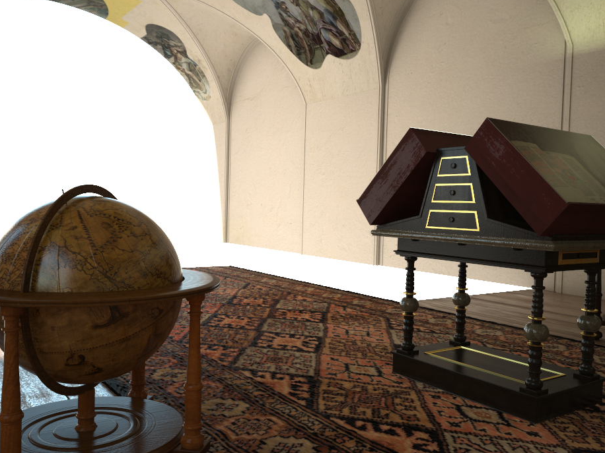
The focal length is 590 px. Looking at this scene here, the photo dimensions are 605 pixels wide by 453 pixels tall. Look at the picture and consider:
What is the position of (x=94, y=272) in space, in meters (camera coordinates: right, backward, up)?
(-0.88, -2.49, -0.19)

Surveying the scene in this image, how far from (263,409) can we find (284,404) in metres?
0.16

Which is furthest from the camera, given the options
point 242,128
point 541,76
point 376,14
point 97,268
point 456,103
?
point 242,128

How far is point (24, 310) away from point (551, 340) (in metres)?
5.33

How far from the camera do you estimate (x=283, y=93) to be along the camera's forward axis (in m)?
17.4

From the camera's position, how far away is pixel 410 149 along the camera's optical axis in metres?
4.32

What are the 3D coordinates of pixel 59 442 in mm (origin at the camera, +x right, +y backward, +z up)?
(-1131, -2743, -1007)

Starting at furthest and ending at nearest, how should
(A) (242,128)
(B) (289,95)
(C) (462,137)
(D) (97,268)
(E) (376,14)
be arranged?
(A) (242,128)
(B) (289,95)
(E) (376,14)
(C) (462,137)
(D) (97,268)

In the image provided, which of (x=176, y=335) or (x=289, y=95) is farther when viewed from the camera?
(x=289, y=95)

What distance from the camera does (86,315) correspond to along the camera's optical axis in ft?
8.10

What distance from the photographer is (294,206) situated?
16880 millimetres

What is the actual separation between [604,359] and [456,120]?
741 cm

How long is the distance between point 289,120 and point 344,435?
47.1ft

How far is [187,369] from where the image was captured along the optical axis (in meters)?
2.78

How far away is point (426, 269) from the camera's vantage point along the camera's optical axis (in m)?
12.6

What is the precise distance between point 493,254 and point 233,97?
1706 centimetres

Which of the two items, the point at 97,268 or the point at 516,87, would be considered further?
the point at 516,87

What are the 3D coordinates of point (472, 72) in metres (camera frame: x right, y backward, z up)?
(3.38, -11.59, 3.08)

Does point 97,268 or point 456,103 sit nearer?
point 97,268

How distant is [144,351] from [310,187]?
13.5 meters

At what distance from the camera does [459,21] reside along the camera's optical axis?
39.0 ft

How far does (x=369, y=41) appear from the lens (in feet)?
43.8

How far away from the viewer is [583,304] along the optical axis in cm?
874
